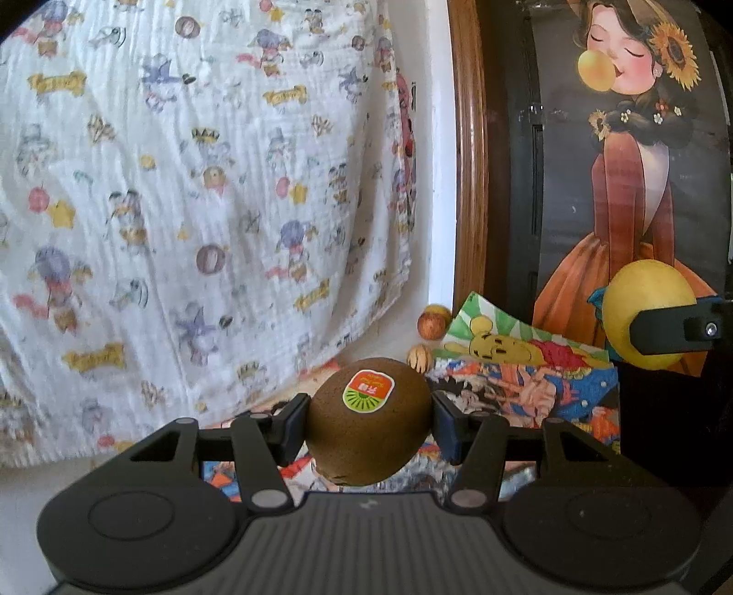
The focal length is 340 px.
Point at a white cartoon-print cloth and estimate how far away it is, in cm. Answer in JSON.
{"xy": [207, 170], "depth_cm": 32.4}
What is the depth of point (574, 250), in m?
0.805
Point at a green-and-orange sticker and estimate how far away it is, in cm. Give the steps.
Location: (367, 391)
Opposite edges: (349, 381), (386, 401)
Span in the image = sqrt((386 - 349)^2 + (401 - 381)^2) = 42 px
Real span ≈ 1.7 cm
Depth = focal length * real span / span in the image = 340 * 1.7 / 42 = 13.8 cm
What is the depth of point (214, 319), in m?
0.371
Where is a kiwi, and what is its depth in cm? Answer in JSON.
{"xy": [362, 436], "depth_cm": 11.9}
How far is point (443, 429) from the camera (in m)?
0.116
